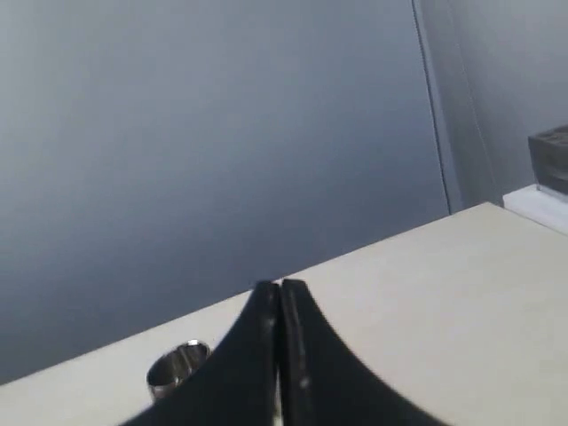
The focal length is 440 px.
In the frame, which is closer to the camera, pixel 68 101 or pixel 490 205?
pixel 490 205

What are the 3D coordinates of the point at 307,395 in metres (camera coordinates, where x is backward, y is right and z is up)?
(-0.066, 0.004, -0.030)

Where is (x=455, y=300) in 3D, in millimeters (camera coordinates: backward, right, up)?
(-510, 200, -122)

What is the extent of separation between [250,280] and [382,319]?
1.594ft

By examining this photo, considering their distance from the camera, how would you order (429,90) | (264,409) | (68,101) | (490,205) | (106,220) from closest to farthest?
1. (264,409)
2. (490,205)
3. (68,101)
4. (106,220)
5. (429,90)

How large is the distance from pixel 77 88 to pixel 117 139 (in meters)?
0.110

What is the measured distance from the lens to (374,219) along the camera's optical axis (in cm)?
100.0

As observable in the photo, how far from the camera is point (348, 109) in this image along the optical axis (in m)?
0.909

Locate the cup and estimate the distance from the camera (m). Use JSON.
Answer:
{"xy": [178, 366], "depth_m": 0.472}

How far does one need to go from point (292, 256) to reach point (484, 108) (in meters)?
0.522

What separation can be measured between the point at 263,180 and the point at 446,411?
0.605 m

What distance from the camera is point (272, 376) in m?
0.074

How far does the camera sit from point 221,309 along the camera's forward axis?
685 millimetres

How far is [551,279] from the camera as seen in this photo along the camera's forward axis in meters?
0.487

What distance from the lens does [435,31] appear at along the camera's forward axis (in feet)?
2.990

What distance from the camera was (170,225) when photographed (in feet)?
2.934

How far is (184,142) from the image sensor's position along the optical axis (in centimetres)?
85.2

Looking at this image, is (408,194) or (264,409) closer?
(264,409)
